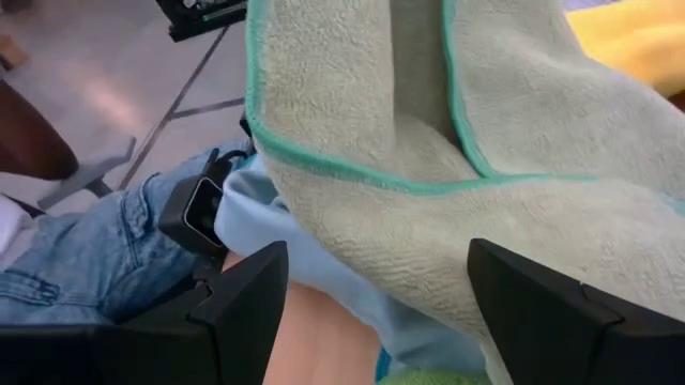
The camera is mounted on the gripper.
If I want the jaws centered on the soft pale green microfiber towel at pixel column 567, row 99 vertically in the wrist view, how far up or down do I go? A rough figure will do. -> Roughly 4 centimeters up.
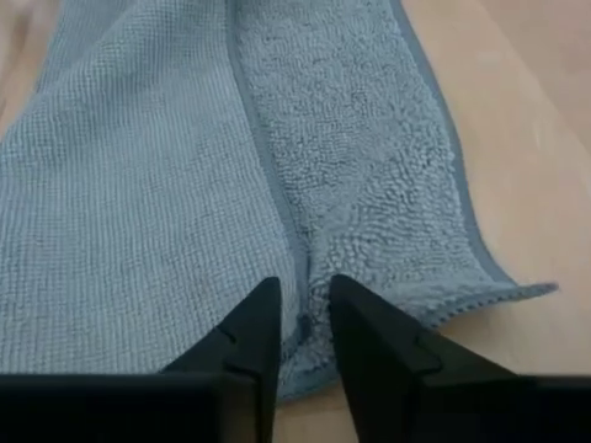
If I want the jaws centered on the grey cloth at pixel column 229, row 149 vertically in the wrist view, how far up or down do I go? A rough figure will do. -> Roughly 3 centimeters up.
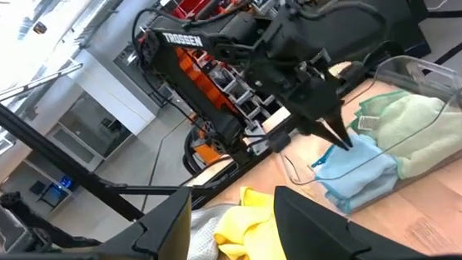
If I want the jaws centered on the yellow towel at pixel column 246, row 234 vertically in the wrist view, how far up or down do I go? A rough figure will do. -> Roughly 27 centimeters down.
